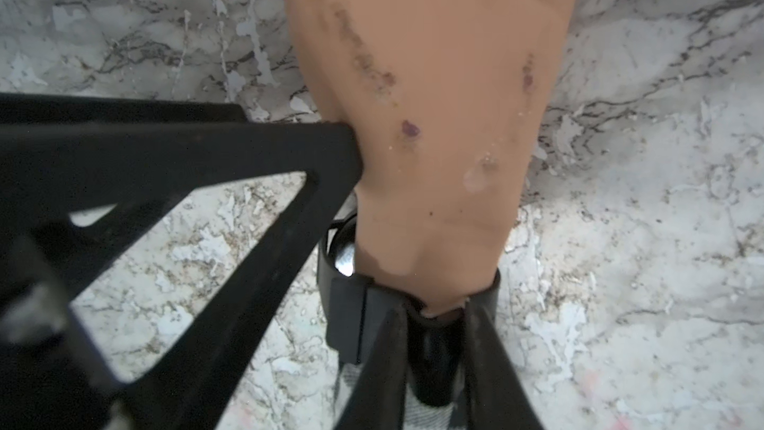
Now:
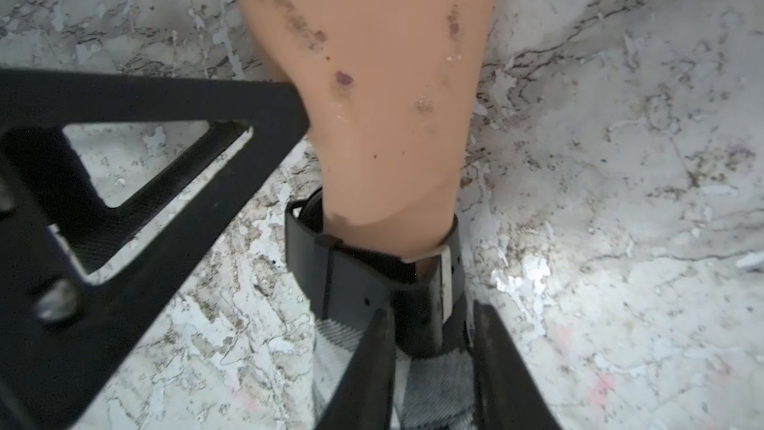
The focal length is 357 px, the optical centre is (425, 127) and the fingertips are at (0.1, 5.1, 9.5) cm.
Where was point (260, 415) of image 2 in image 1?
out of view
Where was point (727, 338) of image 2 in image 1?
[744, 395]
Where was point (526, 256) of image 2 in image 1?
[565, 303]
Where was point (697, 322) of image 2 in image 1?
[719, 378]
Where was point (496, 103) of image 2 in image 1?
[558, 149]
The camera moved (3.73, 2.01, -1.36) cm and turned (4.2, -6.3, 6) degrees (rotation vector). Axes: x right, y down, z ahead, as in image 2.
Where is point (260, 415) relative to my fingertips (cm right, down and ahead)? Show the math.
Match in image 1: out of view, so can't triangulate
Depth ≈ 18.7 cm
Right of the camera ≈ -8.7 cm
Down from the camera ≈ 14.1 cm
From the fingertips = (right, down, depth) - fingertips = (-8.7, 14.1, 18.7) - (0.1, 5.1, 9.5) = (-8.8, 9.0, 9.2) cm
Between the fingers? no
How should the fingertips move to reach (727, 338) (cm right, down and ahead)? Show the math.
Match in image 1: (744, 395)
Lens distortion: small
With the camera's turn undone = (744, 395) rotated by (-4.2, 6.3, -6) degrees = (882, 432)
Disparity in x = 882 - 727 = 155 px
Pixels from centre = 882 - 425 = 457 px
Depth = (focal length · move right - pixels from centre · move ahead) / disparity = (357 · 3.73 - 457 · (-1.36)) / 155 = (1331.61 - (-621.52)) / 155 = 1953.13 / 155 = 12.6 cm
Right of the camera ≈ 10.7 cm
Down from the camera ≈ 7.0 cm
From the fingertips = (right, down, depth) - fingertips = (10.7, 7.0, 12.6) - (0.1, 5.1, 9.5) = (10.6, 1.9, 3.1) cm
Between the fingers? no
